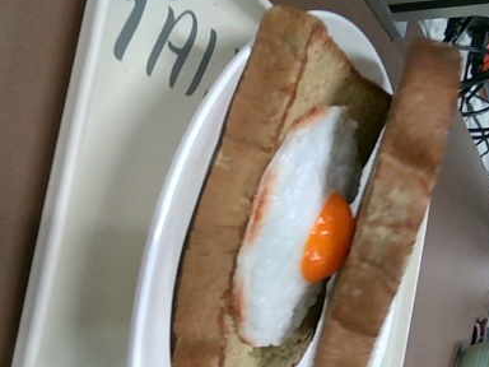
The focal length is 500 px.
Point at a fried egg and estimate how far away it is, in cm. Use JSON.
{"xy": [297, 237], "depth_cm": 16.8}
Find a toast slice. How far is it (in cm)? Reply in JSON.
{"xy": [424, 101], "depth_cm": 15.4}
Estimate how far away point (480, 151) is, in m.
0.75
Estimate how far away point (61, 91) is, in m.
0.14
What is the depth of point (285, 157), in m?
0.15
